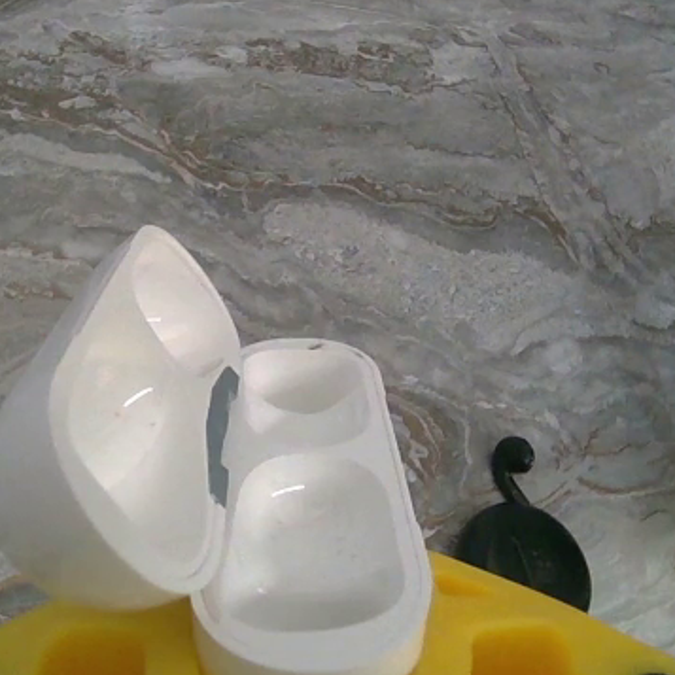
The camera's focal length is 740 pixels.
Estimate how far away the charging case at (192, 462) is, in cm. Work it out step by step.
Physical size ≈ 4.3 cm
Edges: (47, 340), (418, 652)
Size in pixels = √((418 − 47)² + (652 − 340)²) = 485 px
Depth = focal length × physical size ÷ size in pixels = 740 × 4.3 ÷ 485 = 6.6 cm
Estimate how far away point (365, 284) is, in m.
0.325
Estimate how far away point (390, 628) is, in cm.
6.3
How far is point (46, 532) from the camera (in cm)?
6.1
